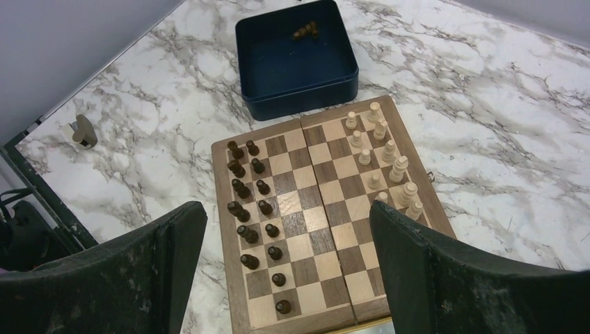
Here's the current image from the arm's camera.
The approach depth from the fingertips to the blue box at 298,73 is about 39.2 centimeters.
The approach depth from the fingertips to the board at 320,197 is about 15.0 centimeters.
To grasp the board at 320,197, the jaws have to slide right.
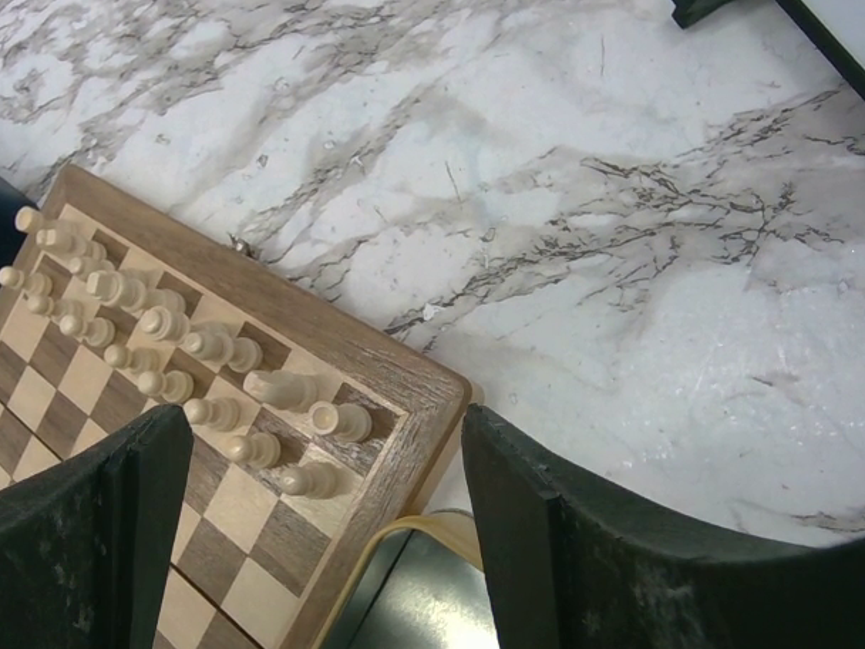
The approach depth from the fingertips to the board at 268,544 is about 2.5 centimeters.
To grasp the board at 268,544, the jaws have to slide left.
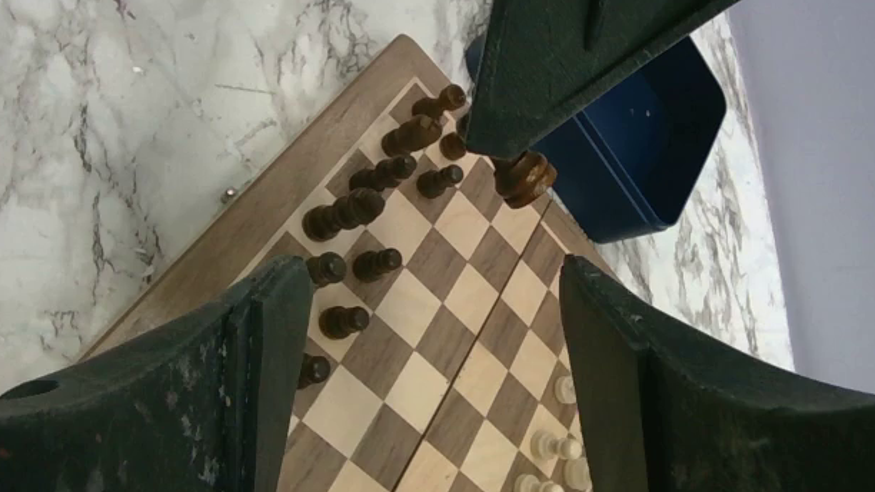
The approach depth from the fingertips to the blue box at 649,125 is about 31.8 centimeters.
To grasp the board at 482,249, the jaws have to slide right.
